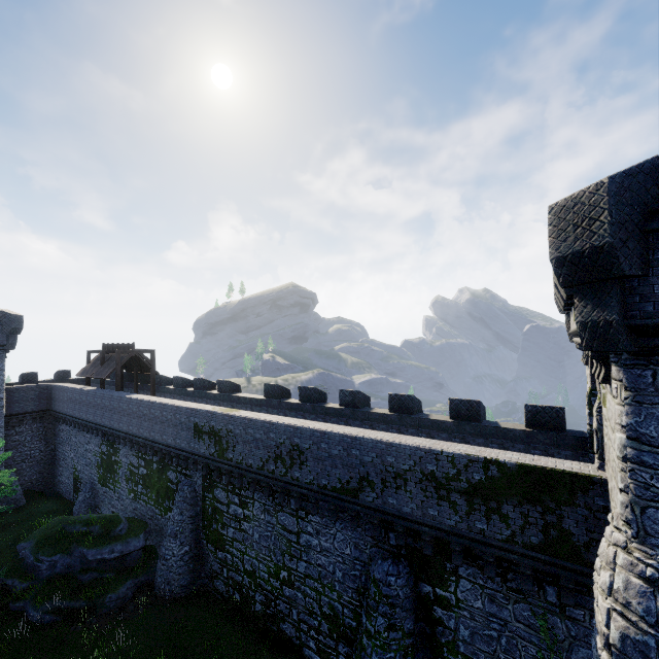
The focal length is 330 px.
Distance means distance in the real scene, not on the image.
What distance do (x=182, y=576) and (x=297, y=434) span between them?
11967 millimetres

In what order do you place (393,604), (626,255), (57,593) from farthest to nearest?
(57,593) > (393,604) > (626,255)

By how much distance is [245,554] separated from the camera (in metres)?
17.1

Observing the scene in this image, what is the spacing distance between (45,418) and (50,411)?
3.10ft

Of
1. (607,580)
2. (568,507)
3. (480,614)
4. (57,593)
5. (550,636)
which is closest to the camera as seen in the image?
(607,580)

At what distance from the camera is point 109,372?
26.5m

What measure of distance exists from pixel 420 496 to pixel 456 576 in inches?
111

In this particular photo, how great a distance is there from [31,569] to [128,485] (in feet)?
21.4

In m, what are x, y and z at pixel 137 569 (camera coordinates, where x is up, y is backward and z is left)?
(-14.04, -19.23, 11.21)

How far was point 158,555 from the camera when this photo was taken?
20688 mm

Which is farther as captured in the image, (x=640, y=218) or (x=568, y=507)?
(x=568, y=507)

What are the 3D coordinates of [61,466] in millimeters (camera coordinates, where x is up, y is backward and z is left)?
(-13533, -32438, 26406)

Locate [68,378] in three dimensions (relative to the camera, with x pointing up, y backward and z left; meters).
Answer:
(-5.63, -37.94, 30.05)

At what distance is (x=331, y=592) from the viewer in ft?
46.1

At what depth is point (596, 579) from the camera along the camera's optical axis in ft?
23.6

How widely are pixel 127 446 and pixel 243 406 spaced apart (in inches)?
400

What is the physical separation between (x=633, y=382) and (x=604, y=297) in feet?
5.91

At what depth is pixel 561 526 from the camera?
30.0ft

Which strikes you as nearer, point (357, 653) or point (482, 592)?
point (482, 592)

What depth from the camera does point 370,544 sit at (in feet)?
42.8

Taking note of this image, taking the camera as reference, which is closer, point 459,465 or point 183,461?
point 459,465

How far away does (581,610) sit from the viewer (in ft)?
30.3

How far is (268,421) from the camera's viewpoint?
51.4 ft
